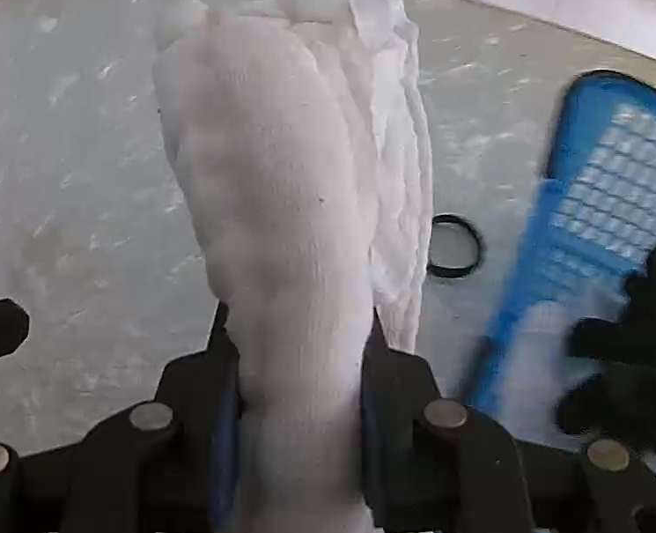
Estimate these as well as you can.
closer one? the pale marbled round table located at [81, 137] / the surface at [597, 0]
A) the pale marbled round table located at [81, 137]
B) the surface at [597, 0]
-> A
closer one? the surface at [138, 443] / the surface at [490, 204]
A) the surface at [138, 443]
B) the surface at [490, 204]
-> A
closer one? the surface at [607, 370] / the surface at [343, 501]
A) the surface at [607, 370]
B) the surface at [343, 501]
-> B
Give the depth of the surface at [433, 460] relative to the camera.
A) 3.1 inches
B) 6.2 inches
C) 12.6 inches
D) 1.5 inches
-> A
Range to the surface at [402, 406]?
A) 11.4 inches
B) 6.3 inches
C) 3.5 inches
-> C
